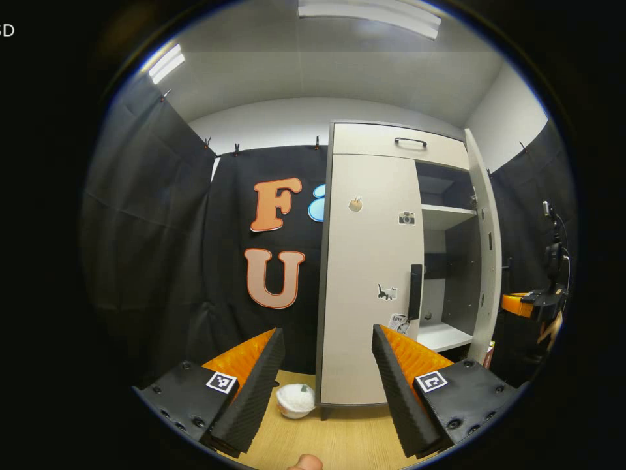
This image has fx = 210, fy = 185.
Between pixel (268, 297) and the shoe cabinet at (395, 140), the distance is 1024mm.
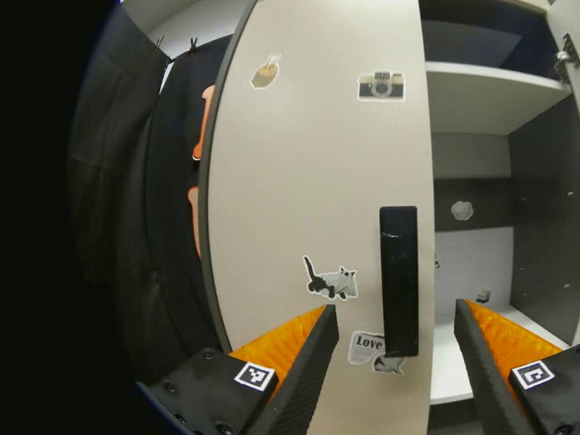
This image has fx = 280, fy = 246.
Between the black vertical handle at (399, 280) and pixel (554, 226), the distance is 331mm.
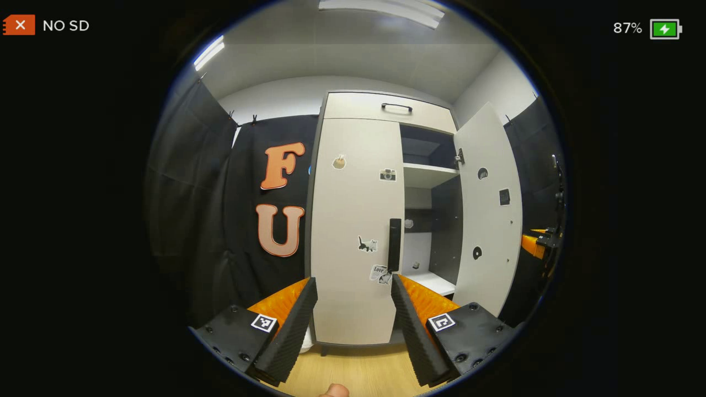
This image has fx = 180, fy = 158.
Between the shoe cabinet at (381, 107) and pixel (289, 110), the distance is 1428mm.
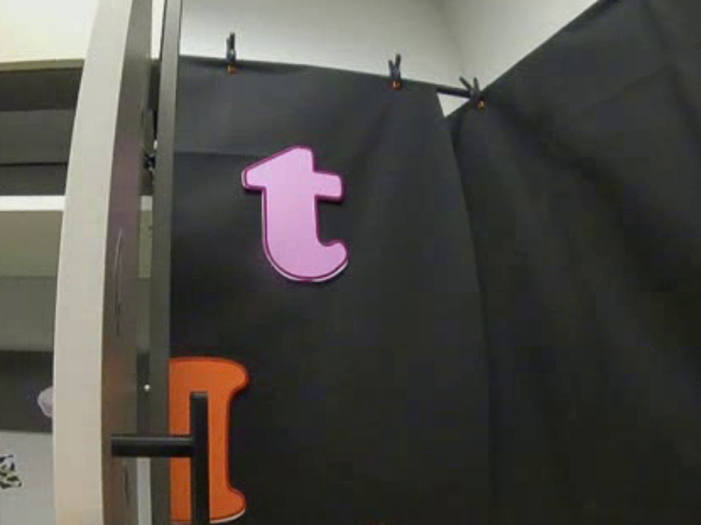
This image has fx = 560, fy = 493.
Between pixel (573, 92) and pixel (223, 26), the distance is 1075mm.
